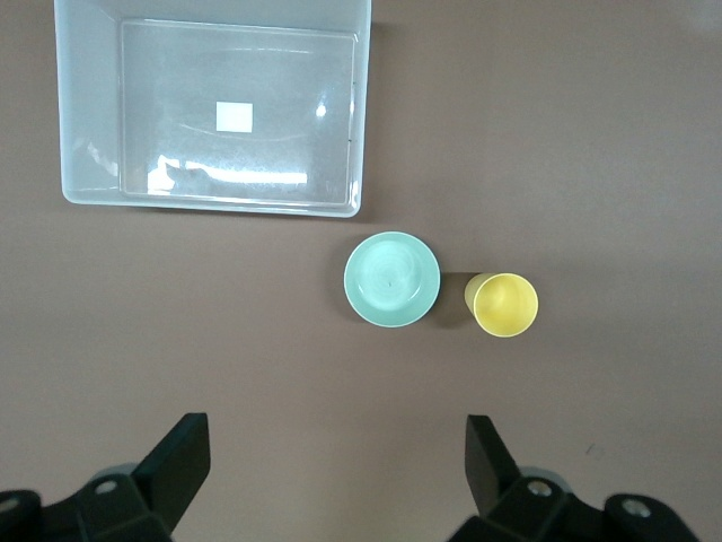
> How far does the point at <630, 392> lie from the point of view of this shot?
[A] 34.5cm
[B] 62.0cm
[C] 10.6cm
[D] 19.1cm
B
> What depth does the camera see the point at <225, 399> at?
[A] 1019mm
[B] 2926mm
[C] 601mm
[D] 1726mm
C
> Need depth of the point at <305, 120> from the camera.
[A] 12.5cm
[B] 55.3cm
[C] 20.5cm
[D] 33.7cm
B
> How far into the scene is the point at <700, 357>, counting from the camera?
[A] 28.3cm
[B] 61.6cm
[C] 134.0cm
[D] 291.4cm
B
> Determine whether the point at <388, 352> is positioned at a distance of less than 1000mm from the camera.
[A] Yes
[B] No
A
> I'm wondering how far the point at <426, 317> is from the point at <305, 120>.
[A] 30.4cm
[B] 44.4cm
A
